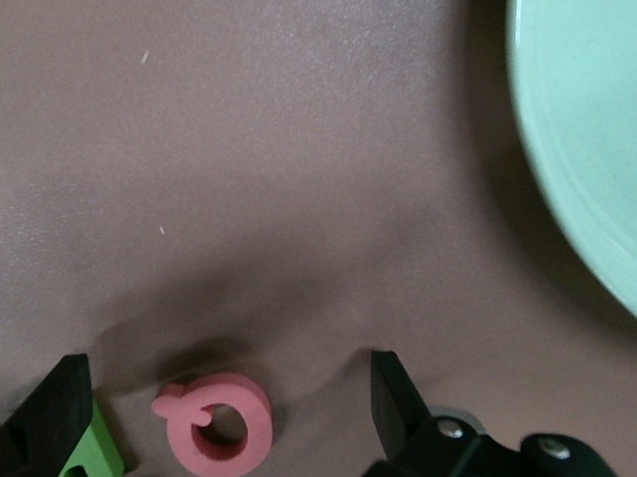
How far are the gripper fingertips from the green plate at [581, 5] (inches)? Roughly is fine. 6
